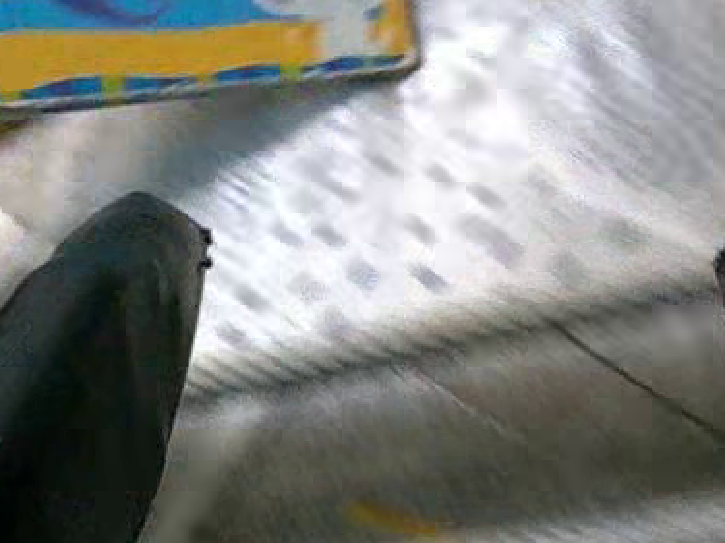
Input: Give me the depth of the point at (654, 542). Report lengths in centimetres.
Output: About 21.1 cm.
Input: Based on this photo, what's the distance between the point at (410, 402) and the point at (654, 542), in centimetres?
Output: approx 7.7 cm
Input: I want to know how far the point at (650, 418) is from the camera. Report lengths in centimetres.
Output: Looks like 18.6 cm.
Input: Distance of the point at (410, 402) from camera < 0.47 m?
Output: Yes.
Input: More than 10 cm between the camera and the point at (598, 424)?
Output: Yes.
